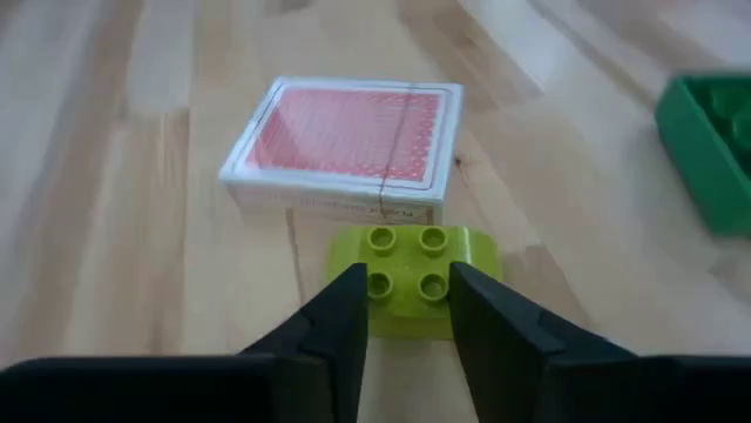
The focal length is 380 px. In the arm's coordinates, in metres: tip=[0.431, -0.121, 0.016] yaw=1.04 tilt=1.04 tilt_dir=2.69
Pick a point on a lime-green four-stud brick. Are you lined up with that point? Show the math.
Lime-green four-stud brick: at (410, 276)
Spot straight below the gripper: (413, 286)
Gap right in the picture ≈ -0.001 m
Gap up in the picture ≈ 0.004 m
Picture right, in the arm's axes = (cos(yaw), sin(yaw)) = (cos(1.04), sin(1.04)) = (0.506, 0.862)
Picture up, in the arm's axes = (-sin(yaw), cos(yaw)) = (-0.862, 0.506)
Move = gap right × picture right + gap up × picture up = -0.001 × (0.506, 0.862) + 0.004 × (-0.862, 0.506) = (-0.004, 0.001) m
New position = tip + move = (0.431, -0.121) + (-0.004, 0.001) = (0.427, -0.120) m
Length of the move = √((-0.004)² + 0.001²) = 0.004 m
Lined up (within 0.02 m)? 0.004 < 0.02, so yes
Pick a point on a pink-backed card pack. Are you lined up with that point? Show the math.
Pink-backed card pack: at (346, 148)
Spot straight below the gripper: (413, 286)
Gap right in the picture ≈ -0.024 m
Gap up in the picture ≈ 0.065 m
Picture right, in the arm's axes = (cos(yaw), sin(yaw)) = (cos(1.04), sin(1.04)) = (0.506, 0.862)
Picture up, in the arm's axes = (-sin(yaw), cos(yaw)) = (-0.862, 0.506)
Move = gap right × picture right + gap up × picture up = -0.024 × (0.506, 0.862) + 0.065 × (-0.862, 0.506) = (-0.068, 0.012) m
New position = tip + move = (0.431, -0.121) + (-0.068, 0.012) = (0.363, -0.109) m
Length of the move = √((-0.068)² + 0.012²) = 0.069 m
Lined up (within 0.02 m)? 0.069 ≥ 0.02, so no
